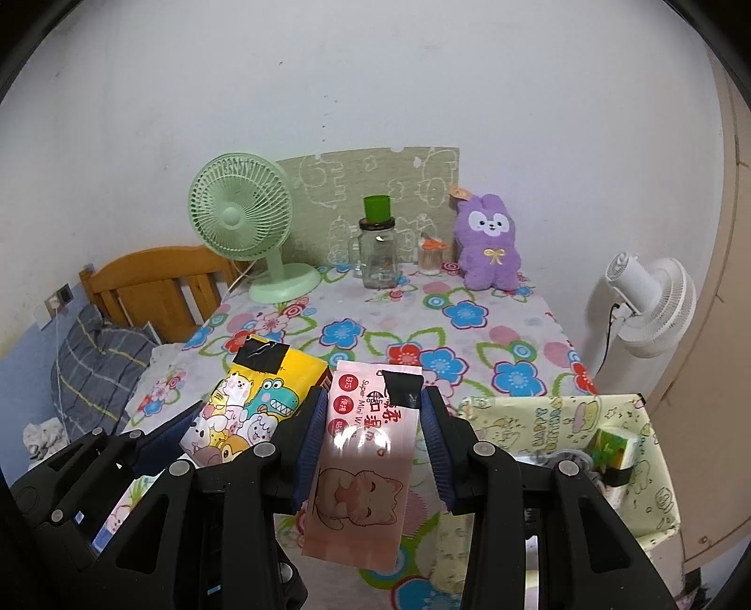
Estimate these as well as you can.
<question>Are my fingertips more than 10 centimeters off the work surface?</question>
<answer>Yes</answer>
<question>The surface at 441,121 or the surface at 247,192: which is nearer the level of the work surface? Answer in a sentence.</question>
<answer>The one that's lower is the surface at 247,192.</answer>
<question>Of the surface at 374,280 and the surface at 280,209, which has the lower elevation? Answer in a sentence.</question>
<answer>Of the surface at 374,280 and the surface at 280,209, the surface at 374,280 is lower.</answer>
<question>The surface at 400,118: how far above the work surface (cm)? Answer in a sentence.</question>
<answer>The surface at 400,118 is 35.5 centimeters above the work surface.</answer>
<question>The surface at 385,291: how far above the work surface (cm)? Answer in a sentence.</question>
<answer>Relative to the work surface, the height of the surface at 385,291 is 0.0 centimeters.</answer>
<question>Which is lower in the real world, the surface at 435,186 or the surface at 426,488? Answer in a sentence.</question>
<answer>Of the surface at 435,186 and the surface at 426,488, the surface at 426,488 is lower.</answer>
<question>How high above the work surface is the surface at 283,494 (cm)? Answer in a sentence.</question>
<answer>Relative to the work surface, the height of the surface at 283,494 is 21.6 centimeters.</answer>
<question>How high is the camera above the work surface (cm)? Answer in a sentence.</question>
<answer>The camera is 28.9 centimeters above the work surface.</answer>
